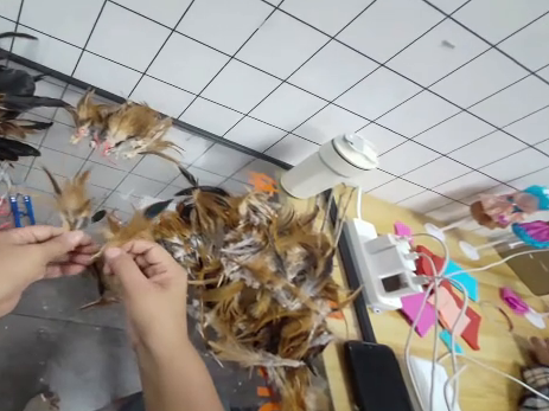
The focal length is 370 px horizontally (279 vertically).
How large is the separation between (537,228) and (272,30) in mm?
812

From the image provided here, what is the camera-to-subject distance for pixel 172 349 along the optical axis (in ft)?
0.967

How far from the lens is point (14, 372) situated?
852 millimetres

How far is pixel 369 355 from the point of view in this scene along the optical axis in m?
0.553

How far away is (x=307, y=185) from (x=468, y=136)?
32.5cm

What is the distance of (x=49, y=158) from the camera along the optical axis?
716 millimetres

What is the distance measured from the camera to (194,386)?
0.980 ft

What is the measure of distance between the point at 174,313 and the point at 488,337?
0.745 m

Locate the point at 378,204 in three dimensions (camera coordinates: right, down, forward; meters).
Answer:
(0.236, -0.006, 0.991)

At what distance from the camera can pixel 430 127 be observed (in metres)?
0.755

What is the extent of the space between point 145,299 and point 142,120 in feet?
1.185

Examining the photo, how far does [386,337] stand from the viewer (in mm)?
613

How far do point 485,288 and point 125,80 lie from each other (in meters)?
0.953

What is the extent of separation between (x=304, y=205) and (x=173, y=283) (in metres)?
0.452

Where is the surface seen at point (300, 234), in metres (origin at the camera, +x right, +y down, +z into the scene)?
(0.027, 0.046, 0.472)

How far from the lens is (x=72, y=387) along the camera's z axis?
892 millimetres

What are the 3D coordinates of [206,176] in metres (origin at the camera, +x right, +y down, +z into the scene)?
(-0.150, -0.083, 0.808)

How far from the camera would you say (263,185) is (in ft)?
2.226
